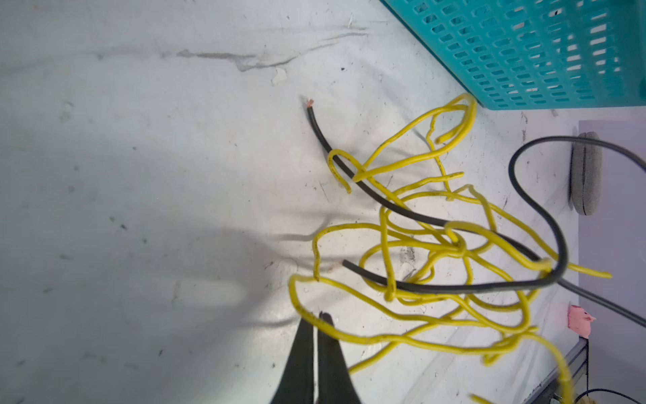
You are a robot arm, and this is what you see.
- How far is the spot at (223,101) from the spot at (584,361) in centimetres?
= 83.1
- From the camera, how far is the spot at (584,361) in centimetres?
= 49.7
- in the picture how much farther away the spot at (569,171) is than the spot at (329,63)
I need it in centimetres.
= 31.9
